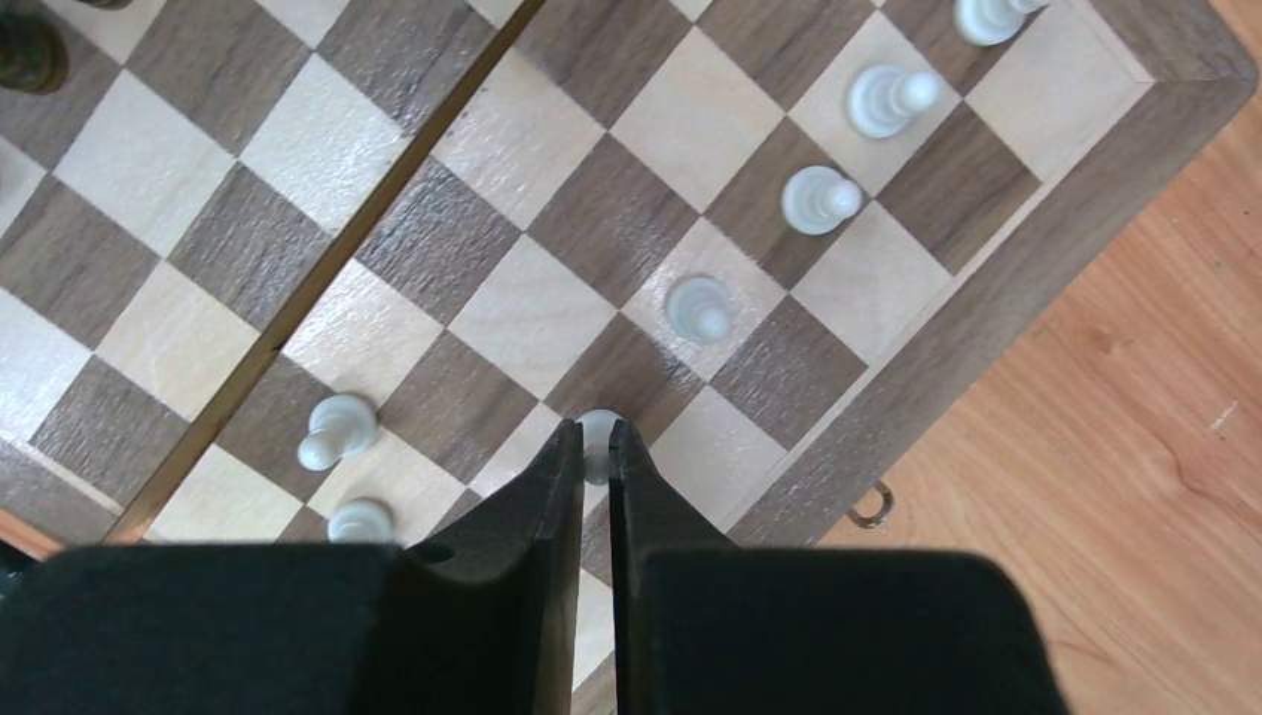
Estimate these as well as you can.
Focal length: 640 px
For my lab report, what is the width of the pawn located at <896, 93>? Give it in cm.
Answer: 1.5 centimetres
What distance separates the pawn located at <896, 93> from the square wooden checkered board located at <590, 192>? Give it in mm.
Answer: 69 millimetres
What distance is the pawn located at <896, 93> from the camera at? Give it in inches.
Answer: 5.2 inches
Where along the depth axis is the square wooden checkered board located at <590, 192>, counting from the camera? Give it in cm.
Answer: 15.1 centimetres
